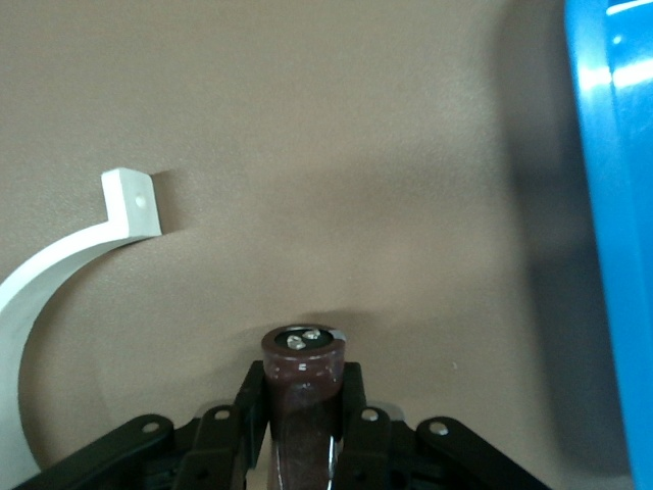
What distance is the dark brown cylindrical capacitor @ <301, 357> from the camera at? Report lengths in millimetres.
130
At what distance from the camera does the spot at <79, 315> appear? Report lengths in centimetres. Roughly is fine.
17
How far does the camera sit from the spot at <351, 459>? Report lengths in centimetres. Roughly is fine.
9
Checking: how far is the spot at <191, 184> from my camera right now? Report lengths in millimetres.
163
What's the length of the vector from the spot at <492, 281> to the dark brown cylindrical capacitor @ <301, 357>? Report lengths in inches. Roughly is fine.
4
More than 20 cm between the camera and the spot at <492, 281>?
Nope
